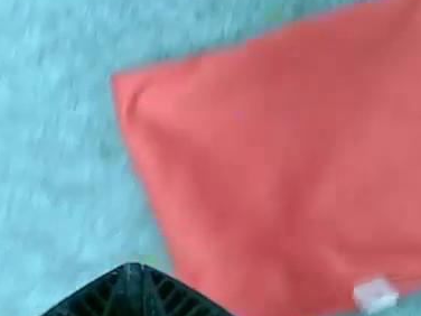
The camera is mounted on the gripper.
Operator: Need depth of the red shirt near column 320, row 171 from the camera. (in centimetres) Answer in JSON.
Robot: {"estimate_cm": 26.7}
Operator: Distance of the spot at pixel column 37, row 261 from the lens? (in centimetres) Answer in JSON.
Robot: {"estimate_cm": 25.5}
Operator: Range to the spot at pixel column 261, row 121? (in centimetres) Answer in JSON.
Robot: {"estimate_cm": 26.3}
Operator: Could you estimate how far the spot at pixel column 145, row 126 is from the camera? (in centimetres) Answer in JSON.
Robot: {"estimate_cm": 25.7}
Operator: What's the as-the-crow-flies distance from the red shirt near column 320, row 171 to the spot at pixel column 28, row 154? (in centimetres) Answer in JSON.
Robot: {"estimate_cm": 14.9}
